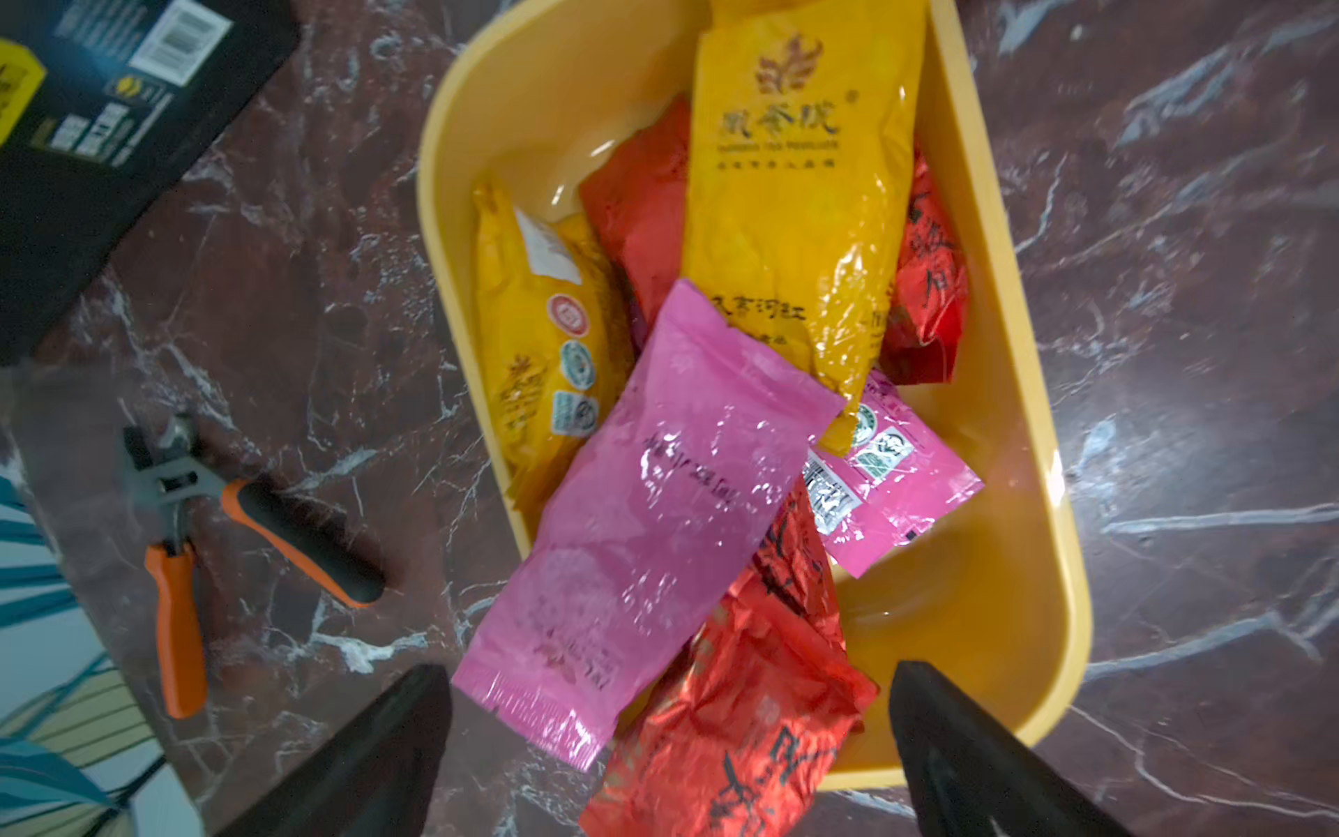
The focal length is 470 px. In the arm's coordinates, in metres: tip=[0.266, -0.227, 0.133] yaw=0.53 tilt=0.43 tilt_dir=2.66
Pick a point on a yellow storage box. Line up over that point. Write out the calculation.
Yellow storage box: at (1038, 407)
Going straight down, the gripper lands at: (697, 601)
Gap right in the image ≈ 0.086 m
Gap up in the image ≈ 0.049 m
Image right, in the arm's axes = (cos(yaw), sin(yaw)) = (cos(0.53), sin(0.53)) = (0.863, 0.506)
Image up, in the arm's axes = (-sin(yaw), cos(yaw)) = (-0.506, 0.863)
Move = gap right × image right + gap up × image up = 0.086 × (0.863, 0.506) + 0.049 × (-0.506, 0.863) = (0.049, 0.086) m
Target = tip + move = (0.266, -0.227) + (0.049, 0.086) = (0.315, -0.141) m
Distance to move = √(0.049² + 0.086²) = 0.099 m
Already lined up (within 0.02 m)? 0.099 ≥ 0.02, so no
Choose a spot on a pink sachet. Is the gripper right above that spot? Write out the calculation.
Pink sachet: at (651, 506)
Going straight down, the gripper lands at: (697, 601)
Gap right in the image ≈ -0.012 m
Gap up in the image ≈ 0.025 m
Image right, in the arm's axes = (cos(yaw), sin(yaw)) = (cos(0.53), sin(0.53)) = (0.863, 0.506)
Image up, in the arm's axes = (-sin(yaw), cos(yaw)) = (-0.506, 0.863)
Move = gap right × image right + gap up × image up = -0.012 × (0.863, 0.506) + 0.025 × (-0.506, 0.863) = (-0.023, 0.016) m
Target = tip + move = (0.266, -0.227) + (-0.023, 0.016) = (0.243, -0.211) m
Distance to move = √((-0.023)² + 0.016²) = 0.028 m
Lined up (within 0.02 m)? 0.028 ≥ 0.02, so no
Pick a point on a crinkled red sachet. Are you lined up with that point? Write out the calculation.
Crinkled red sachet: at (740, 724)
Going straight down, the gripper lands at: (697, 601)
Gap right in the image ≈ 0.012 m
Gap up in the image ≈ -0.035 m
Image right, in the arm's axes = (cos(yaw), sin(yaw)) = (cos(0.53), sin(0.53)) = (0.863, 0.506)
Image up, in the arm's axes = (-sin(yaw), cos(yaw)) = (-0.506, 0.863)
Move = gap right × image right + gap up × image up = 0.012 × (0.863, 0.506) + (-0.035) × (-0.506, 0.863) = (0.028, -0.024) m
Target = tip + move = (0.266, -0.227) + (0.028, -0.024) = (0.294, -0.251) m
Distance to move = √(0.028² + (-0.024)²) = 0.037 m
Lined up (within 0.02 m)? 0.037 ≥ 0.02, so no
